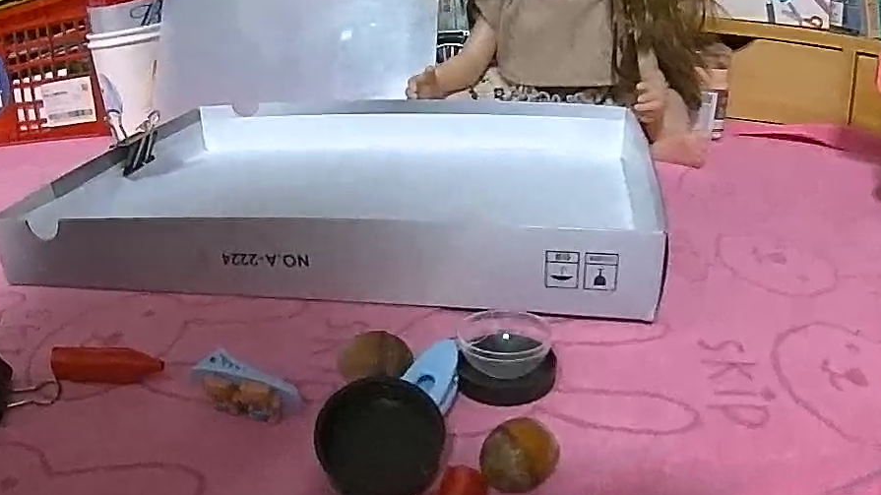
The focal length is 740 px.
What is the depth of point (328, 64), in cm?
52.2
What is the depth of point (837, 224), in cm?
36.5
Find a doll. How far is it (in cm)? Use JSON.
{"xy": [587, 0], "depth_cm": 46.2}
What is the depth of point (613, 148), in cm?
45.0
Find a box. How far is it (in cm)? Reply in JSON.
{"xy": [396, 191], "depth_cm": 39.7}
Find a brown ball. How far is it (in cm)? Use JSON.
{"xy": [522, 453], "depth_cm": 18.7}
